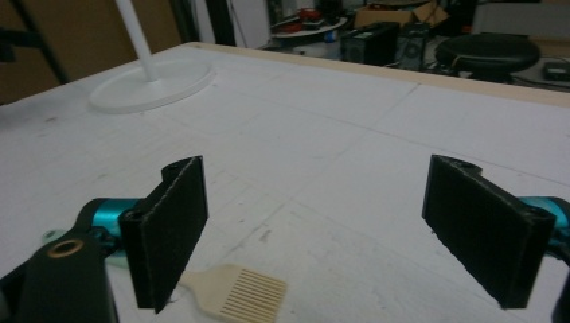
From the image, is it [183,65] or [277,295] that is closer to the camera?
[277,295]

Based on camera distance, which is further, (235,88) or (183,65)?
(183,65)

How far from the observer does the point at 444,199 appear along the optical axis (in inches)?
3.56

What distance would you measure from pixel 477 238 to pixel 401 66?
1.809 metres

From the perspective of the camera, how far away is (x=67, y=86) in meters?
0.576

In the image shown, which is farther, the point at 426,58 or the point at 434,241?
the point at 426,58

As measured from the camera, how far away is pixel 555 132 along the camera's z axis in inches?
10.22

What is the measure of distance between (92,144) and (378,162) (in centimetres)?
33.8

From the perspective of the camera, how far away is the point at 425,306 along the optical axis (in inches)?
6.12

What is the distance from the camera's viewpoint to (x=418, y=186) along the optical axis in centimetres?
22.8

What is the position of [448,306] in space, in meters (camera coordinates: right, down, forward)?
(0.087, 0.077, 0.154)

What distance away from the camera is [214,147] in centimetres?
31.5

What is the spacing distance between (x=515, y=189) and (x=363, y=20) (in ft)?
8.797

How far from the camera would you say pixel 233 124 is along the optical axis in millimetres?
352

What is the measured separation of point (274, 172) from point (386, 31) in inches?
67.52

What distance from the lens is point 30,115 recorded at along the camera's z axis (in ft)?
1.555

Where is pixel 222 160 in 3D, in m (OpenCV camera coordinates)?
(-0.062, 0.000, 0.293)
